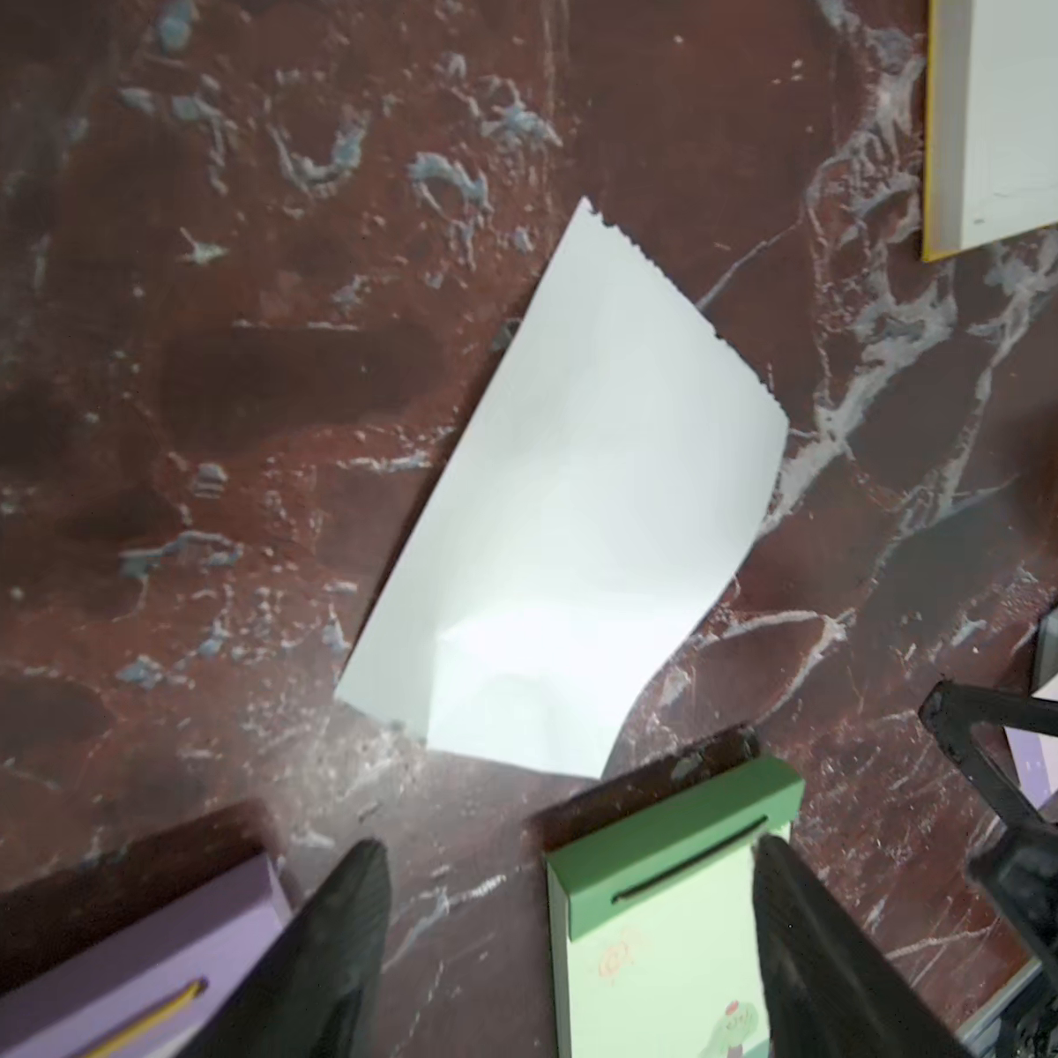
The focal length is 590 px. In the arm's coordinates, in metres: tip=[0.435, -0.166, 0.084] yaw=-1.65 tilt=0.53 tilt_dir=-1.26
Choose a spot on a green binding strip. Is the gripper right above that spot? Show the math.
Green binding strip: at (631, 861)
Where the gripper would land: (448, 677)
Offset right in the image ≈ 0.048 m
Offset up in the image ≈ -0.063 m
Image right, in the arm's axes = (cos(yaw), sin(yaw)) = (cos(-1.65), sin(-1.65)) = (-0.079, -0.997)
Image up, in the arm's axes = (-sin(yaw), cos(yaw)) = (0.997, -0.079)
Move = offset right × image right + offset up × image up = 0.048 × (-0.079, -0.997) + (-0.063) × (0.997, -0.079) = (-0.067, -0.043) m
Goal = tip + move = (0.435, -0.166) + (-0.067, -0.043) = (0.368, -0.209) m
Length of the move = √((-0.067)² + (-0.043)²) = 0.080 m
Lined up (within 0.02 m)? 0.080 ≥ 0.02, so no
